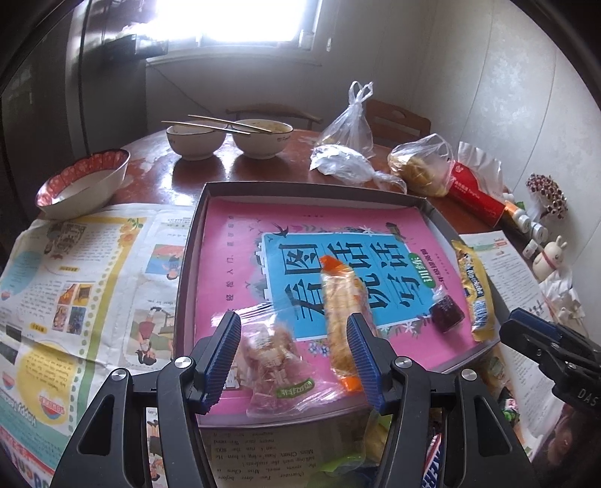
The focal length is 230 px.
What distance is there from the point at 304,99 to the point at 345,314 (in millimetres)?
1252

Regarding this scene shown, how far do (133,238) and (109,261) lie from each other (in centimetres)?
3.9

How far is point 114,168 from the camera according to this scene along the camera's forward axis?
0.887 ft

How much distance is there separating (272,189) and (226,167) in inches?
5.96

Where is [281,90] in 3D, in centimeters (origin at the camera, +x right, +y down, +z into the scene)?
(-7.3, -86.9, 98.0)

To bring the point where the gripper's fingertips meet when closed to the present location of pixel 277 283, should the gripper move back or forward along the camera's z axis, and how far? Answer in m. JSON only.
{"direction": "forward", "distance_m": 0.059}

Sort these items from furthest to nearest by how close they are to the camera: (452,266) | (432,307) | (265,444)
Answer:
1. (452,266)
2. (432,307)
3. (265,444)

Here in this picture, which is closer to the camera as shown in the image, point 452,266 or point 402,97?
point 452,266

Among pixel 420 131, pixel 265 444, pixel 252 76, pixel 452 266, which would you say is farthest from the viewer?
pixel 420 131

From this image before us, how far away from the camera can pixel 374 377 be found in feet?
0.231

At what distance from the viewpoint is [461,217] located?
0.387 metres

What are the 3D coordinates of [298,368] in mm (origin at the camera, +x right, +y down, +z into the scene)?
(2, 61, 117)

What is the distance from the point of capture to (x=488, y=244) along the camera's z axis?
32.7 cm

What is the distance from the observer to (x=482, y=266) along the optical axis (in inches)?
7.62

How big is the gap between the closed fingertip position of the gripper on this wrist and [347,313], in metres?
0.034

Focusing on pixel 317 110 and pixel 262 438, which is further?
pixel 317 110

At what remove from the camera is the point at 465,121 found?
2.474ft

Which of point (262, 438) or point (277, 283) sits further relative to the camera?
point (277, 283)

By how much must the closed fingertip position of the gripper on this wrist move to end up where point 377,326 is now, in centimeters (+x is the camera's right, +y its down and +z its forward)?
(6.6, 2.1, 4.3)

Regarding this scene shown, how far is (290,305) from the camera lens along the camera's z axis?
17.7 centimetres

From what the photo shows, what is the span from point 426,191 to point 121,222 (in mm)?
523

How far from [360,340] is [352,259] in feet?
0.457

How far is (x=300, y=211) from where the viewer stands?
265 millimetres

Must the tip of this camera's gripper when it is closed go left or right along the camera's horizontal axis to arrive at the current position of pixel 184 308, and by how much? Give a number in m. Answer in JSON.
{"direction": "left", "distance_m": 0.073}

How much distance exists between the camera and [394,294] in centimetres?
20.0

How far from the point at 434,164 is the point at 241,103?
102.7 centimetres

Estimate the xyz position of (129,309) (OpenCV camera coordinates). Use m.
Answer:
(-0.138, 0.043, 0.152)
